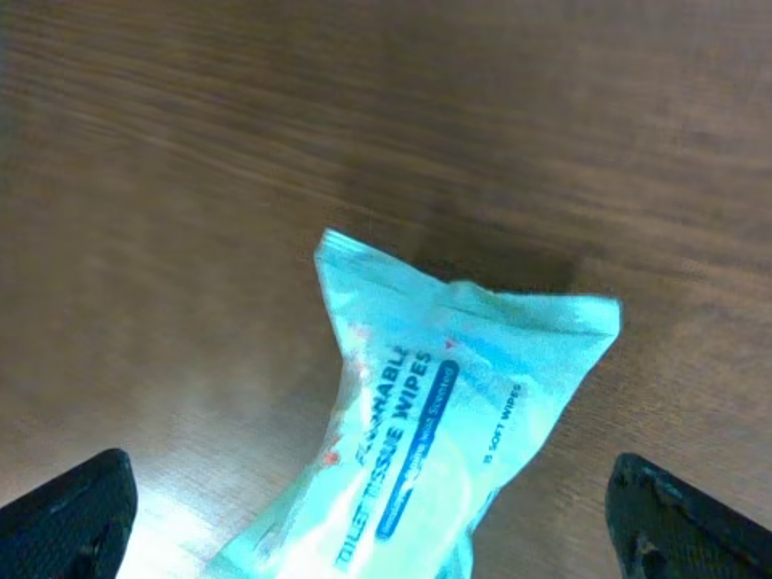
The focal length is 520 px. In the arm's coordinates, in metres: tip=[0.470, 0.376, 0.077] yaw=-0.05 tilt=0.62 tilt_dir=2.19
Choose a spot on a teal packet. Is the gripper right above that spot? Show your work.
Teal packet: at (472, 359)
Where the gripper would land: (433, 433)
Error right in the picture ≈ 0.008 m
Error up in the picture ≈ 0.018 m
Picture right, in the arm's axes = (cos(yaw), sin(yaw)) = (cos(-0.05), sin(-0.05)) = (0.999, -0.050)
Picture up, in the arm's axes = (-sin(yaw), cos(yaw)) = (0.050, 0.999)
Move = error right × picture right + error up × picture up = 0.008 × (0.999, -0.050) + 0.018 × (0.050, 0.999) = (0.009, 0.018) m
Goal = tip + move = (0.470, 0.376) + (0.009, 0.018) = (0.479, 0.394) m
Length of the move = √(0.009² + 0.018²) = 0.02012 m
Lined up (within 0.02 m)? 0.02012 ≥ 0.02, so no
